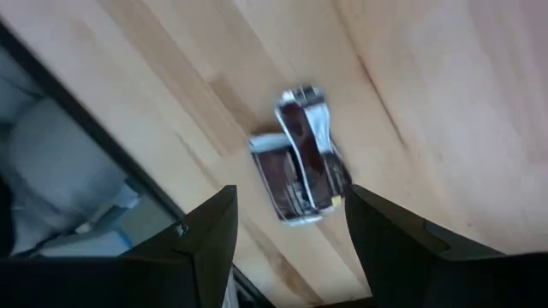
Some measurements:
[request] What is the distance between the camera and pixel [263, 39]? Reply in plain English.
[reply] From where the picture was taken, pixel [263, 39] is about 155 mm away.
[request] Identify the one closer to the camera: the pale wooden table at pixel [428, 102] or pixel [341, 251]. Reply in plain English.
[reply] Between the pale wooden table at pixel [428, 102] and pixel [341, 251], the one closer to the camera is the pale wooden table at pixel [428, 102].
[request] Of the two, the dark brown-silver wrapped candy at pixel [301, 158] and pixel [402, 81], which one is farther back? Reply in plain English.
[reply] In terms of distance to the camera, between the dark brown-silver wrapped candy at pixel [301, 158] and pixel [402, 81] the larger belongs to the dark brown-silver wrapped candy at pixel [301, 158].
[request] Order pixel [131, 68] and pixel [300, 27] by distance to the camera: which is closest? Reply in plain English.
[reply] Of pixel [300, 27] and pixel [131, 68], the one nearer the lens is pixel [300, 27].
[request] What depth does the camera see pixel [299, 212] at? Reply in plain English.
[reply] The depth of pixel [299, 212] is 197 mm.
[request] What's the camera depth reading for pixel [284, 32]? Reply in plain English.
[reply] In this image, the depth of pixel [284, 32] is roughly 150 mm.
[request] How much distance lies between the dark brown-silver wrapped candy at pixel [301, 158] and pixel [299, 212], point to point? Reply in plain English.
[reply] The estimated distance from pixel [299, 212] to the dark brown-silver wrapped candy at pixel [301, 158] is 47 mm.
